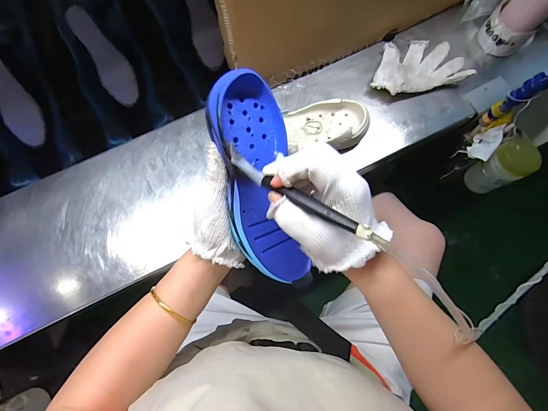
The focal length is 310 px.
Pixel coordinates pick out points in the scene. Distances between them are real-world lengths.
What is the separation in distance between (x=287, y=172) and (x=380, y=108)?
15.67 inches

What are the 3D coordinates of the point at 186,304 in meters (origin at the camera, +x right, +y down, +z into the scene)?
(-0.093, 0.105, 0.330)

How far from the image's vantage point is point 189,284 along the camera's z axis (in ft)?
1.082

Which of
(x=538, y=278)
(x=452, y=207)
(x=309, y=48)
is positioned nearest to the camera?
(x=538, y=278)

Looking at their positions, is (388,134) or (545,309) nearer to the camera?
(388,134)

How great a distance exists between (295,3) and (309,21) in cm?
3.6

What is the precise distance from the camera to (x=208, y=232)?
0.318 m

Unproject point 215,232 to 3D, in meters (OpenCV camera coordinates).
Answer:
(-0.060, 0.028, 0.320)

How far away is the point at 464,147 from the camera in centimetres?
63.6

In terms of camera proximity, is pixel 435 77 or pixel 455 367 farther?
pixel 435 77

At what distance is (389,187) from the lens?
1379 millimetres

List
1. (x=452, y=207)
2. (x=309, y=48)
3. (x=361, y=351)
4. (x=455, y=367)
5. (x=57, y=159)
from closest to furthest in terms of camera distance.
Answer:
(x=455, y=367), (x=361, y=351), (x=309, y=48), (x=57, y=159), (x=452, y=207)

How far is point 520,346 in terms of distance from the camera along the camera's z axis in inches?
48.41

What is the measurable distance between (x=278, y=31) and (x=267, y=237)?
35.4 centimetres

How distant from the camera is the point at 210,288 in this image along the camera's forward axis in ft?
1.126

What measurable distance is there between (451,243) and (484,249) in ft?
0.478

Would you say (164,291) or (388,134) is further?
(388,134)

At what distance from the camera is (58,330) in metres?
0.624

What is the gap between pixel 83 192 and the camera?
540 mm

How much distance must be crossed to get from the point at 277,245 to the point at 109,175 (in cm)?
36.2

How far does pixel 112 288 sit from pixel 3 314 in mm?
185

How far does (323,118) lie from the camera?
0.552 m

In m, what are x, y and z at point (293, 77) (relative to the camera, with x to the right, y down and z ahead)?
(0.036, -0.243, 0.586)
